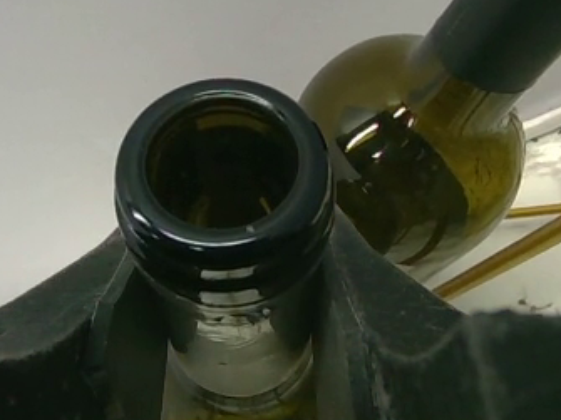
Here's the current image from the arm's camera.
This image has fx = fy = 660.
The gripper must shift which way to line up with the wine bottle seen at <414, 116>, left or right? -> right
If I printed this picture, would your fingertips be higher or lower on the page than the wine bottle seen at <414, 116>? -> lower
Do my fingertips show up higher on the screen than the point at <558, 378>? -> yes
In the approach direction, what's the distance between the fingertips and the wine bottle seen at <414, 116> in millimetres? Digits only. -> 35
